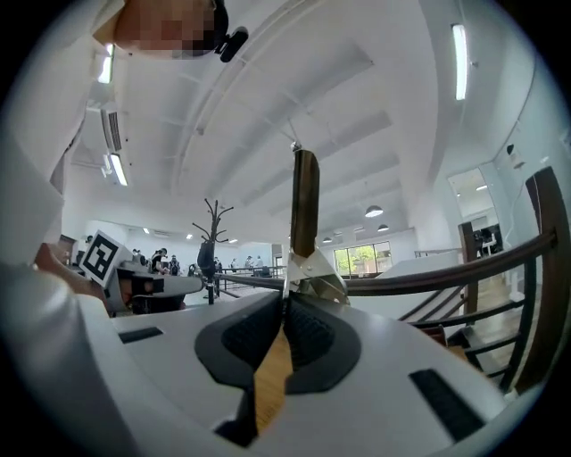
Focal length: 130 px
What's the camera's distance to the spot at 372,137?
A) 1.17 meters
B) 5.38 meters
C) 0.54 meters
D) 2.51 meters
D
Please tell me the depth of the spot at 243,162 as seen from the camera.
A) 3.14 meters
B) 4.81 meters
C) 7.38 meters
A
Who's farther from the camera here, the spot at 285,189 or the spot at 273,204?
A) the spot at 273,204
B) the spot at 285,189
A
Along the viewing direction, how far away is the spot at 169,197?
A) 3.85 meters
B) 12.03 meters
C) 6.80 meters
A
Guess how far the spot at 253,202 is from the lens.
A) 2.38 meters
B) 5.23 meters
B
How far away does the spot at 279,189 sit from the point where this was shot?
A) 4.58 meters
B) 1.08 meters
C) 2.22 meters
A
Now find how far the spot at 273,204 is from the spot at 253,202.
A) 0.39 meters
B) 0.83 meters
B
